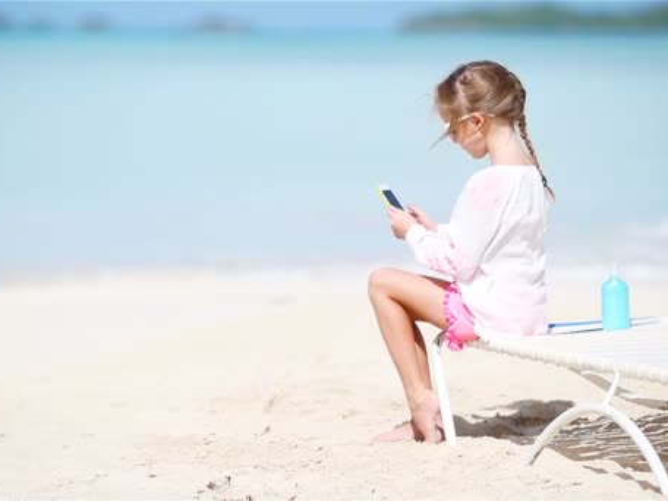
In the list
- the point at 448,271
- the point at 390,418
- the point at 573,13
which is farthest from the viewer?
the point at 573,13

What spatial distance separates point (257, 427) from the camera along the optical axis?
562cm

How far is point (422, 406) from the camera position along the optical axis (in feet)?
16.1

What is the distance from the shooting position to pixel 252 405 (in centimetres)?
599

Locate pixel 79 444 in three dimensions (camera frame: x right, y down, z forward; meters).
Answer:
(-0.98, 0.75, 5.42)

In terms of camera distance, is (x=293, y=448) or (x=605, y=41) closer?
(x=293, y=448)

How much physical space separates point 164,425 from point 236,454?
0.76 meters

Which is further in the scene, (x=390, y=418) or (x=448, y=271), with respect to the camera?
(x=390, y=418)

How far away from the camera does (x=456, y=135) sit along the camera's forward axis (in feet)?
16.0

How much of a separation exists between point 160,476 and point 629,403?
2.03 m

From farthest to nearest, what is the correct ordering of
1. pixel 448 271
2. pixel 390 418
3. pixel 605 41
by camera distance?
pixel 605 41, pixel 390 418, pixel 448 271

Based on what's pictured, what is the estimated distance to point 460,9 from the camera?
72.4m

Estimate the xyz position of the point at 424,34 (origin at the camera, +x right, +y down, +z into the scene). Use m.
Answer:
(5.00, -11.99, 78.41)

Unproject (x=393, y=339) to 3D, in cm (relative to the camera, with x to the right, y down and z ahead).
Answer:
(21, 31, 492)

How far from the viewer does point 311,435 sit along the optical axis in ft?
17.8

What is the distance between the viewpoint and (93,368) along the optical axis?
6.89 m

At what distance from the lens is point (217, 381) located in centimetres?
650

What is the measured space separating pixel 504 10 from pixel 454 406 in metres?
69.7

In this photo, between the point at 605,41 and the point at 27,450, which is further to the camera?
the point at 605,41

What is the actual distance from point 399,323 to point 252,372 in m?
1.89

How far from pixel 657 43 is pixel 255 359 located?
52.0 m

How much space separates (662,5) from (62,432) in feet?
222

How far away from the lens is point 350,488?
4.50 m
